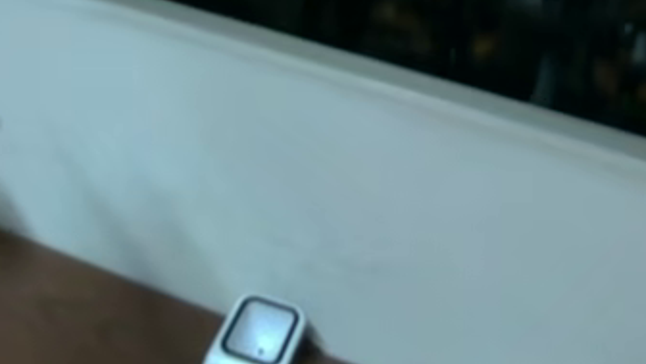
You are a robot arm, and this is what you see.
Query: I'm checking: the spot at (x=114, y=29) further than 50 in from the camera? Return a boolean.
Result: False
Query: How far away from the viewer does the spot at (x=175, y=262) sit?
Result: It's about 85.7 cm away.
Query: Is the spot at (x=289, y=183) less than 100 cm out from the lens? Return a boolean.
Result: True
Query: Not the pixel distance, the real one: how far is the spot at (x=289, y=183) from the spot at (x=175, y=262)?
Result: approx 21.9 cm
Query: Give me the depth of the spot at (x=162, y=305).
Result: Looks like 86.4 cm.
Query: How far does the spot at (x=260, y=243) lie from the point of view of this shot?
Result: The camera is 79.6 cm from the spot at (x=260, y=243).
